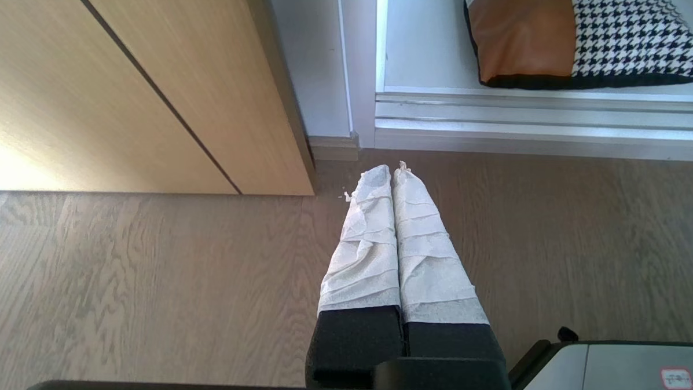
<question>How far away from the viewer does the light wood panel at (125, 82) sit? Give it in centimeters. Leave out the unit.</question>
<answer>46.4</answer>
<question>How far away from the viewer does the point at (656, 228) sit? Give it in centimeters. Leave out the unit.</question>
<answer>73.5</answer>
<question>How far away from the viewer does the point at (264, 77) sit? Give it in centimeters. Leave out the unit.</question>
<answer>44.3</answer>
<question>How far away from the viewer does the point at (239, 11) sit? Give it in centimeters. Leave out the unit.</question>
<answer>36.0</answer>
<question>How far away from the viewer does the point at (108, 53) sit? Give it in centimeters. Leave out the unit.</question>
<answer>41.9</answer>
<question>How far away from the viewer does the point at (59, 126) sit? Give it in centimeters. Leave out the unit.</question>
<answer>56.4</answer>
